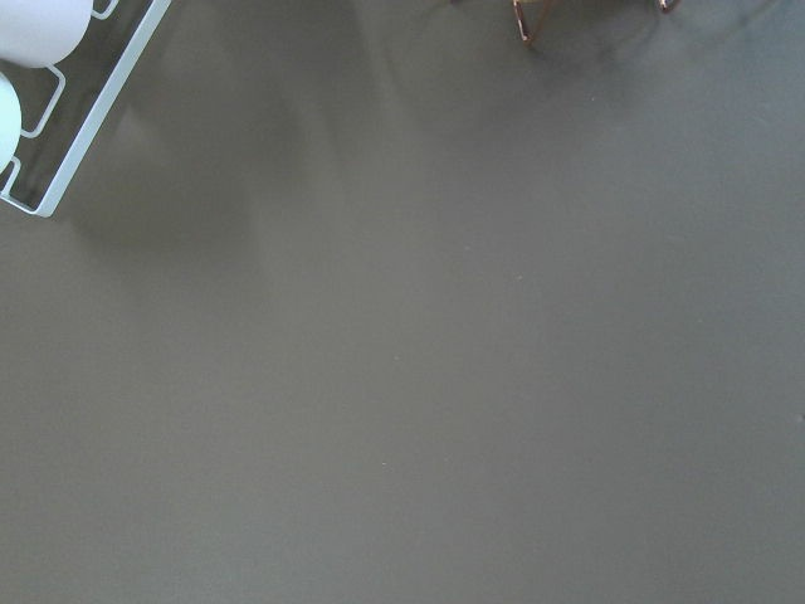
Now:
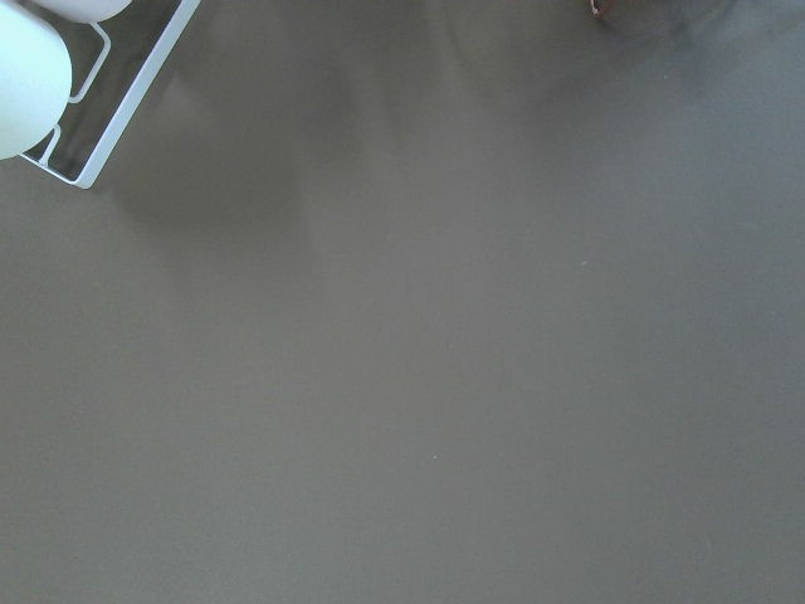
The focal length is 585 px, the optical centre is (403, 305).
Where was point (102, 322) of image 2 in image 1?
[64, 344]
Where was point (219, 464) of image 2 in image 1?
[179, 476]
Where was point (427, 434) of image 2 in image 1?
[375, 443]
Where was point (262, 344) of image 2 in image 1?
[217, 360]
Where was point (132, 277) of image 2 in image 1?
[92, 300]
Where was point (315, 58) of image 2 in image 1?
[261, 88]
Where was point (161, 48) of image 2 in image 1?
[115, 81]
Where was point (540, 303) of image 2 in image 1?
[479, 316]
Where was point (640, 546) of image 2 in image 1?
[579, 544]
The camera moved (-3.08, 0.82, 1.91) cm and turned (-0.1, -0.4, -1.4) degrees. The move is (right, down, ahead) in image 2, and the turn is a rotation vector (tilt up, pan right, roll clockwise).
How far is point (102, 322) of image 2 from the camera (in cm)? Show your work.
Match in image 1: (64, 344)
Lens distortion: small
Without the rotation = (64, 344) rotated by (0.1, 0.4, 1.4) degrees = (69, 335)
Parallax in x = 69 - 102 = -33 px
Pixels from centre = 69 - 403 = -334 px
Depth = (focal length · move right - pixels from centre · move ahead) / parallax = (585 · (-3.08) - (-334) · 1.91) / (-33) = (-1801.8 - (-637.94)) / (-33) = -1163.86 / (-33) = 35.3 cm
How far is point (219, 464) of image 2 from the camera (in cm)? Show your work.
Match in image 1: (179, 476)
Lens distortion: small
Without the rotation = (179, 476) rotated by (0.1, 0.4, 1.4) degrees = (180, 469)
Parallax in x = 180 - 219 = -39 px
Pixels from centre = 180 - 403 = -223 px
Depth = (focal length · move right - pixels from centre · move ahead) / parallax = (585 · (-3.08) - (-223) · 1.91) / (-39) = (-1801.8 - (-425.93)) / (-39) = -1375.87 / (-39) = 35.3 cm
